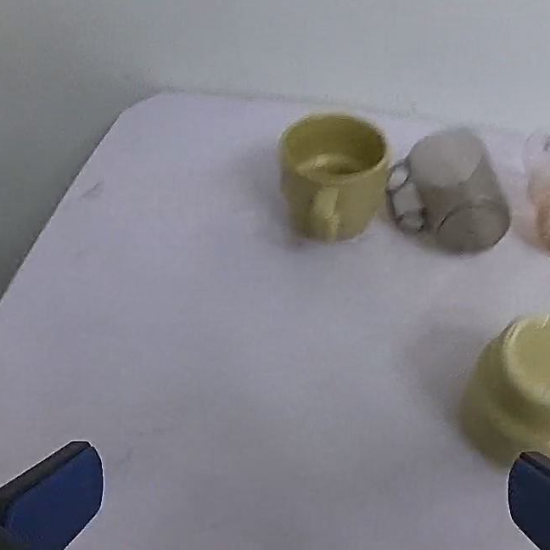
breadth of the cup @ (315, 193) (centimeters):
8.0
